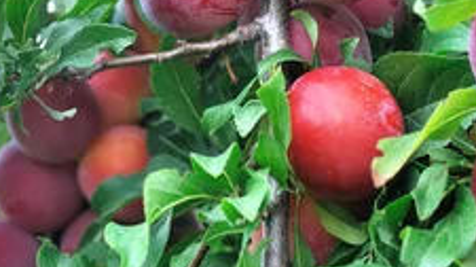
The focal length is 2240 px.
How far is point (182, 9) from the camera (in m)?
0.886
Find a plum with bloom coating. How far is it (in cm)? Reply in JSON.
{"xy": [339, 130], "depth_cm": 79.8}
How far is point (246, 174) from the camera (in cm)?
79.3
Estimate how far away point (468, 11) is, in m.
0.744
